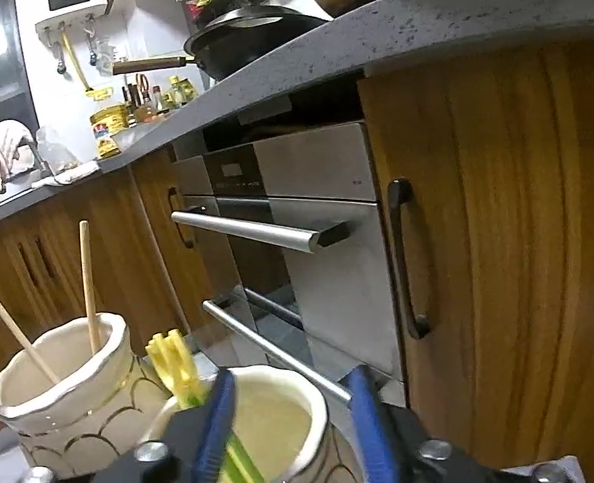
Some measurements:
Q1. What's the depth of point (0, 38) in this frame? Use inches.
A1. 52.2in.

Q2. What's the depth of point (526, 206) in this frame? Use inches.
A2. 8.9in.

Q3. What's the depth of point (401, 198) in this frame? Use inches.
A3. 12.0in.

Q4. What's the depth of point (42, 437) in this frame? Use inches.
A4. 4.7in.

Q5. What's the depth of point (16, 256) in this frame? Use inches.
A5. 38.8in.

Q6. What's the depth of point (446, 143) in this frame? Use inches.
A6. 10.4in.

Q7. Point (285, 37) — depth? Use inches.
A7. 31.7in.

